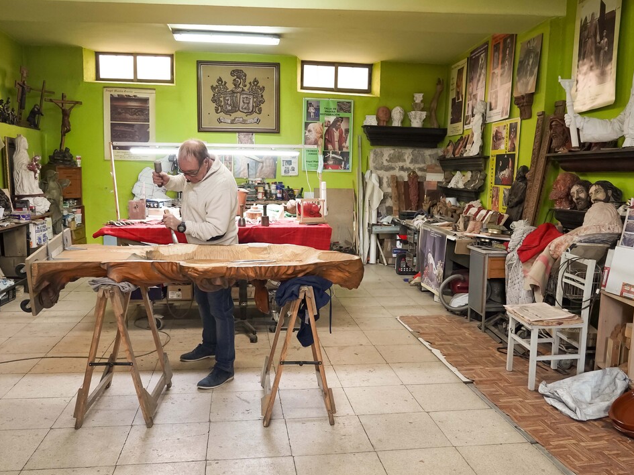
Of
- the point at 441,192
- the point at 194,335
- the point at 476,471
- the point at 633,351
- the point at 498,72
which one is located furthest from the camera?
the point at 441,192

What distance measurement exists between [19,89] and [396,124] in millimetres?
5195

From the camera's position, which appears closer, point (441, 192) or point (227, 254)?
point (227, 254)

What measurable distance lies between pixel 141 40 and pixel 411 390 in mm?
5859

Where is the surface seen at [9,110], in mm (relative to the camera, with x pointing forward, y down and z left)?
(6660, -1580, 3830)

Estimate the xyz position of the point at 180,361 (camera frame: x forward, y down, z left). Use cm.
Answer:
(412, 96, 106)

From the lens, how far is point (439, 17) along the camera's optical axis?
5143 millimetres

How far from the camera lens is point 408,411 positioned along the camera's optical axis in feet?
10.9

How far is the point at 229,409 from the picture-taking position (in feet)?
10.8

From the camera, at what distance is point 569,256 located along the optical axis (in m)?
3.82

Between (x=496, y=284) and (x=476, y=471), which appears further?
(x=496, y=284)

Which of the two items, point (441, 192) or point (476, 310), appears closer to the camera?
point (476, 310)

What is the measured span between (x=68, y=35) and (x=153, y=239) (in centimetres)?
349

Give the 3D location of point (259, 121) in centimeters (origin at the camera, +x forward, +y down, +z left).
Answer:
(793, -173, 86)

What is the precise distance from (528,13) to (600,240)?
242 cm

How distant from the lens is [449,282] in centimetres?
581

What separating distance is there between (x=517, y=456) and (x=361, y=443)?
82 centimetres

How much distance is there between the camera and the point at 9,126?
21.5 ft

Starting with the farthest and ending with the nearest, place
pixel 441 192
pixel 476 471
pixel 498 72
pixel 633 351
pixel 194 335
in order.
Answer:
pixel 441 192
pixel 498 72
pixel 194 335
pixel 633 351
pixel 476 471

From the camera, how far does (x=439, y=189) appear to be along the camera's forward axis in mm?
7965

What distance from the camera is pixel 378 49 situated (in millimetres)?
7283

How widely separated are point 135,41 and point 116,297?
5.29 m

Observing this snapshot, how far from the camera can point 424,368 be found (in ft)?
13.2
